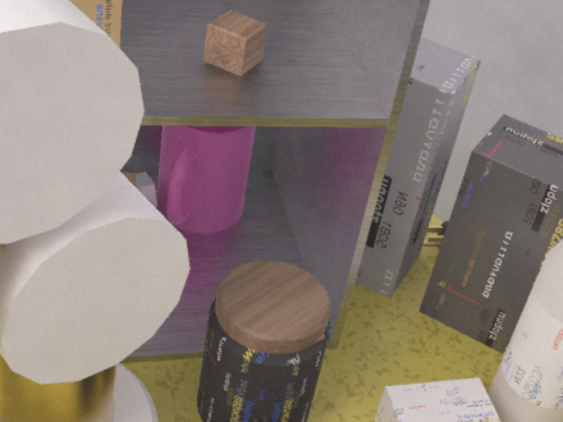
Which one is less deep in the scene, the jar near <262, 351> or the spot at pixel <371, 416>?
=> The jar near <262, 351>
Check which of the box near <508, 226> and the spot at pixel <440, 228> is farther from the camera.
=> The spot at pixel <440, 228>
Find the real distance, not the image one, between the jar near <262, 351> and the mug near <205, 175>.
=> 21.7 cm
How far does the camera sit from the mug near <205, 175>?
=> 73.2 cm
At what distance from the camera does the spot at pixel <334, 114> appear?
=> 56.2 cm
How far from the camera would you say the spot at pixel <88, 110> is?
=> 37.0 cm
